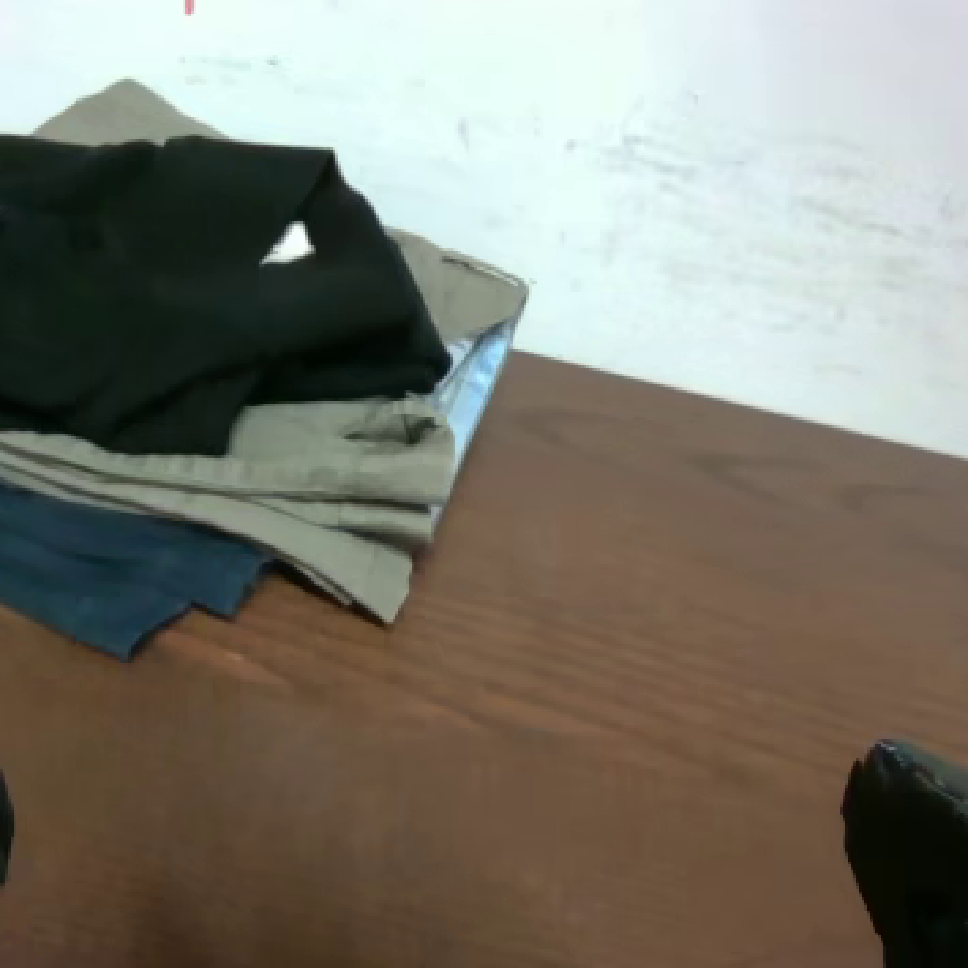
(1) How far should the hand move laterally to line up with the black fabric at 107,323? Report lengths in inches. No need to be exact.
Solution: left 5
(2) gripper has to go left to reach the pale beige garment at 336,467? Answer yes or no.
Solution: yes
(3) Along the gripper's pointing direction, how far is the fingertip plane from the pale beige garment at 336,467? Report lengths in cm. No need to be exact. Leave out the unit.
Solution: 23
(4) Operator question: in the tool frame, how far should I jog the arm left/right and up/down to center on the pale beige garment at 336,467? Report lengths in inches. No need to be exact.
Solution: left 1, down 3
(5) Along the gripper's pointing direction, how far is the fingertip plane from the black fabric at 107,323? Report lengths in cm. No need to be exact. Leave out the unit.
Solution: 25
